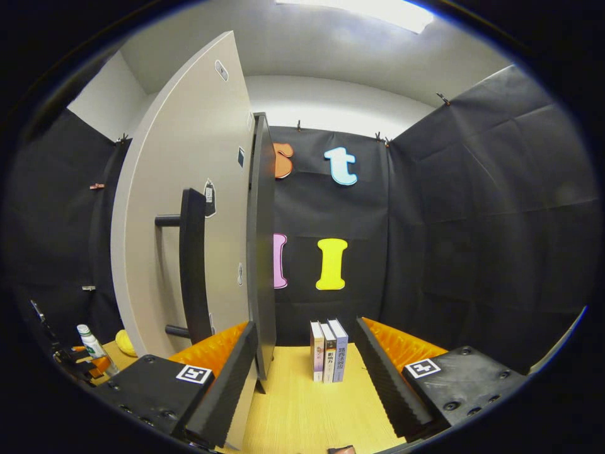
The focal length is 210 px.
- I need to know which of the spot at pixel x=414, y=198 and the spot at pixel x=237, y=243 is farther from the camera.
1: the spot at pixel x=237, y=243
2: the spot at pixel x=414, y=198
- 2
- Tell me if the spot at pixel x=382, y=299 is nearer to the camera than 0.6 metres.
1: Yes
2: No
- 2
- Does the spot at pixel x=266, y=101 or the spot at pixel x=416, y=234 sit farther from the camera?
1: the spot at pixel x=266, y=101
2: the spot at pixel x=416, y=234
- 1
- What's the z-distance of the spot at pixel x=411, y=324 from the camera?
1: 0.855 metres
2: 0.406 metres
- 1
